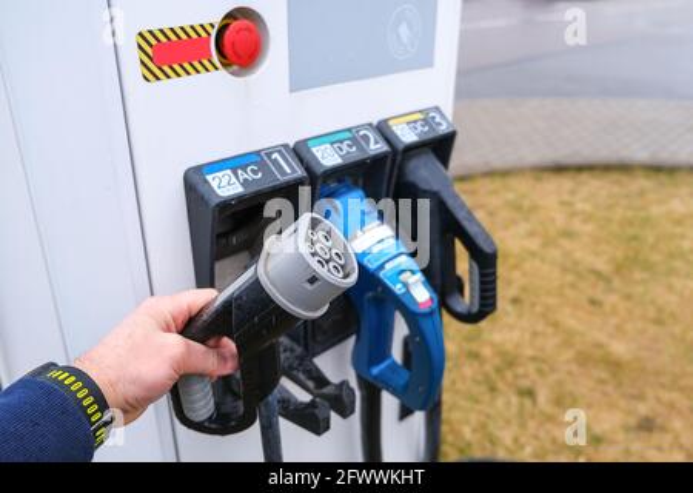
Looking through the camera, the spot at (170, 267) is about 1037 mm away.
Of the grey charging connector at (271, 299) and the blue charging connector at (388, 299), the one sitting further away is the blue charging connector.
The depth at the charging connector label at (250, 171) is 1028 mm.
From the lens, the black connector grip at (445, 234) is about 1223 mm away.
